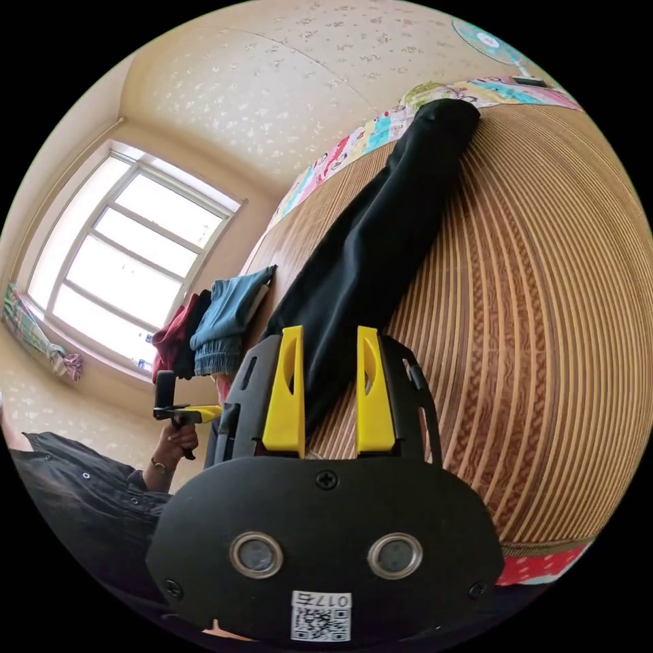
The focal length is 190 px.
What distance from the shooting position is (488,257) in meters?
0.121

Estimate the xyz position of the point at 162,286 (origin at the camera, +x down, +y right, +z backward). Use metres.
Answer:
(-0.406, -1.380, -1.249)

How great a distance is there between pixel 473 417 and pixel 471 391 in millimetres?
18

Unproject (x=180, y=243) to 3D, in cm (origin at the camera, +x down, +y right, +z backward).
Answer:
(-81.4, -128.8, -130.1)

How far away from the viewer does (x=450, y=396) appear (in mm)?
111

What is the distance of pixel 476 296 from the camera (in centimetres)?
12.1

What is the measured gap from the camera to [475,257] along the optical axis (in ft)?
0.427

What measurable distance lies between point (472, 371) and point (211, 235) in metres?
2.044

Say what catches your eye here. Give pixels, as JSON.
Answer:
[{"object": "striped mat", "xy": [545, 306]}]

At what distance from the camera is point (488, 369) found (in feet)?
0.325

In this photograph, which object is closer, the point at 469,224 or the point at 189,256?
the point at 469,224

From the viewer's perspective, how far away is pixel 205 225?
1.449 m

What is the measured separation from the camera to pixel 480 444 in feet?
0.271

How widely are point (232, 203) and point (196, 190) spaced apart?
0.437 meters

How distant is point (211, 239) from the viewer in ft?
4.705

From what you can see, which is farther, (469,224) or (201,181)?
(201,181)

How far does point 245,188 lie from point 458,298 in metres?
2.078

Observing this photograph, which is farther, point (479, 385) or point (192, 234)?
point (192, 234)
